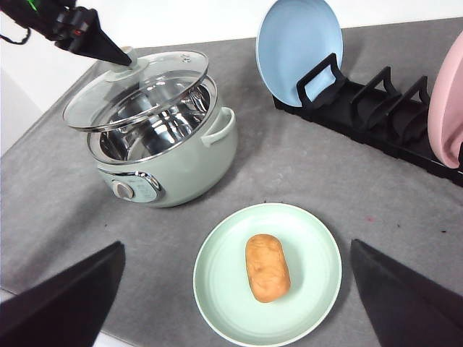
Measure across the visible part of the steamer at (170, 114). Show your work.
Real size ≈ 23.0 cm
Edge pixels: (97, 164), (215, 85)
Apparent size = √((215 − 97)² + (164 − 85)²) = 142 px
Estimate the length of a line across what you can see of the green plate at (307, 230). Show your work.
Real size ≈ 19.8 cm
Edge pixels: (193, 275), (341, 275)
Apparent size = 341 − 193 = 148 px
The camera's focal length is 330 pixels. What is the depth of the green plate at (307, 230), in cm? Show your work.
Distance from the camera = focal length × real size ÷ apparent size = 330 × 19.8 ÷ 148 = 44.1 cm
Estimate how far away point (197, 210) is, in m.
0.564
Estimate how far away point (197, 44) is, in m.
0.978
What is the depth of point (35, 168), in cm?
79.4
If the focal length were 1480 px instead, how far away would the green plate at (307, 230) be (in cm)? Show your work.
Distance from the camera = focal length × real size ÷ apparent size = 1480 × 19.8 ÷ 148 = 198.0 cm
